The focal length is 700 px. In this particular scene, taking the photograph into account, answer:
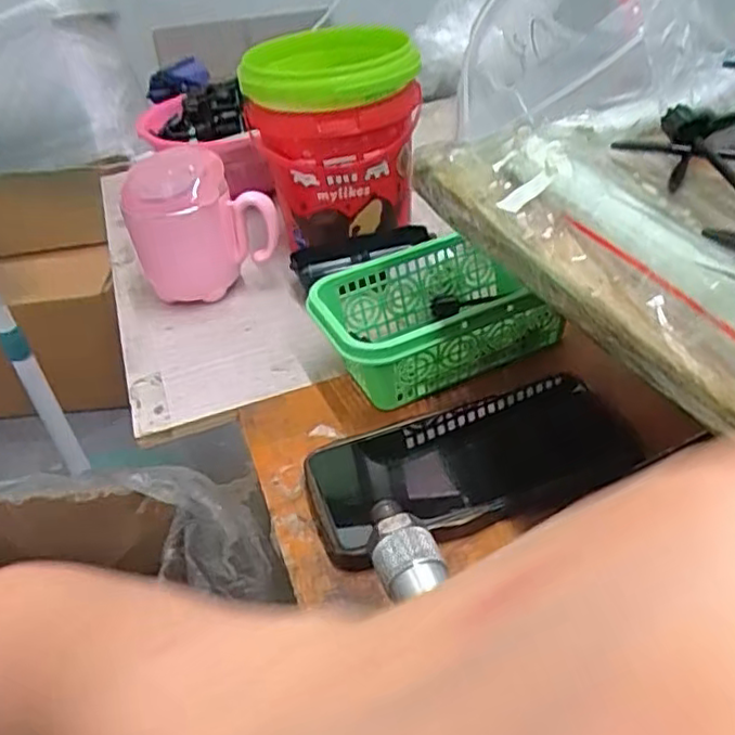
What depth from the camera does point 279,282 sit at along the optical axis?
563 millimetres

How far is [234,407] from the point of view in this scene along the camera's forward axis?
44.9 cm

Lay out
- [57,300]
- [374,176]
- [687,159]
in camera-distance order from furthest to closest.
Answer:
[57,300] → [374,176] → [687,159]

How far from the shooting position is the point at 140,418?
1.461 feet

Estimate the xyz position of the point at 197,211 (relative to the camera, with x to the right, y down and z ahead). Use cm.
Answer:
(-12.1, -11.1, 50.1)

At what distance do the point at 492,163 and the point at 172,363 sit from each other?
10.80 inches

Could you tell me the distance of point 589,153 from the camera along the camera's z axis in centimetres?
31.6

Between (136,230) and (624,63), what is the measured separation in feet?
1.151

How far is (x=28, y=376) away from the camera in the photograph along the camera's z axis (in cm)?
119.1

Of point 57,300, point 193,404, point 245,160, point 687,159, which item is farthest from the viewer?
point 57,300

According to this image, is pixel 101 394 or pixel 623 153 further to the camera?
pixel 101 394

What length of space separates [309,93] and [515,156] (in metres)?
0.210

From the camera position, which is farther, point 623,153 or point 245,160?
point 245,160

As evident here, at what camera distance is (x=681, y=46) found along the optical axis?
0.333m

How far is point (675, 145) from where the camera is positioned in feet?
0.990

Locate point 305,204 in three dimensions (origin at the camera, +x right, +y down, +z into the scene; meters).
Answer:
(-0.049, -0.127, 0.548)

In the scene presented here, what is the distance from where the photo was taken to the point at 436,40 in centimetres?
83.7

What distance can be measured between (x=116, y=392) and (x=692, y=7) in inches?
58.95

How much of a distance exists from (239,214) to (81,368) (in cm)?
118.4

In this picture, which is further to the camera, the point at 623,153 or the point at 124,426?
the point at 124,426

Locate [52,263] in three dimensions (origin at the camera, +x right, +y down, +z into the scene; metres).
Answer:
(-0.653, -0.215, 1.460)

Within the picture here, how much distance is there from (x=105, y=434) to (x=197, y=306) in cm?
107.9

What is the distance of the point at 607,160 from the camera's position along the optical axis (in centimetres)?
31.1
